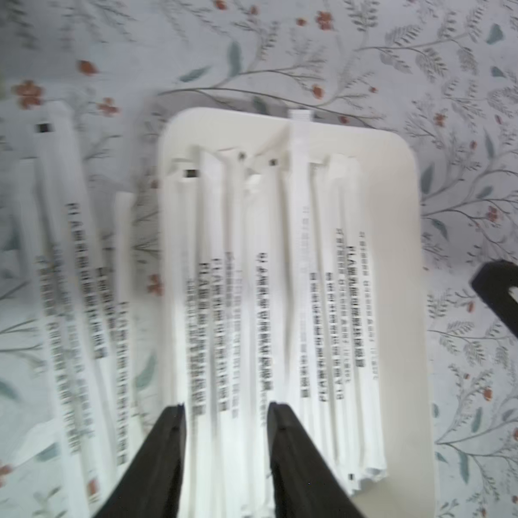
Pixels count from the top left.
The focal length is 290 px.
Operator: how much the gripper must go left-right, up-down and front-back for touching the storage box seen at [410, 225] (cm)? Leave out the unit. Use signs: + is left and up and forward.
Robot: -12.6, 1.3, 13.2
